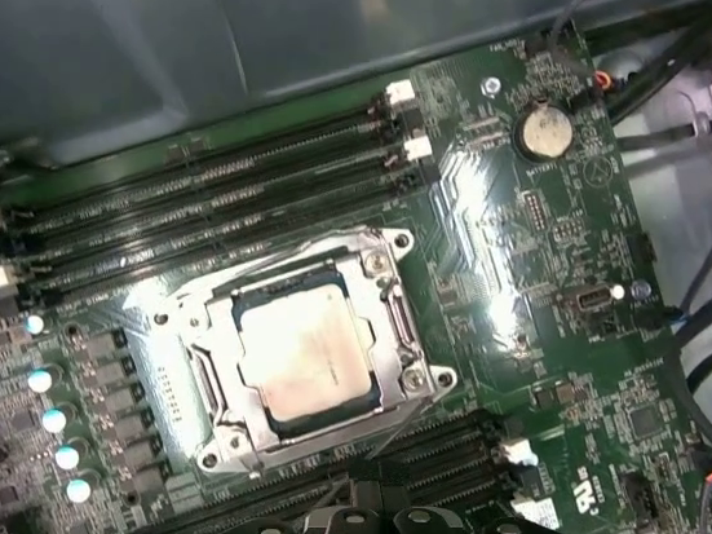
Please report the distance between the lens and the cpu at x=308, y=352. 187 mm
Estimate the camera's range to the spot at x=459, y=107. 203 mm
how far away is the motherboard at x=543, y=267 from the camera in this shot 206 mm
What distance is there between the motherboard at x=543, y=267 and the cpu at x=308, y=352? 99 mm
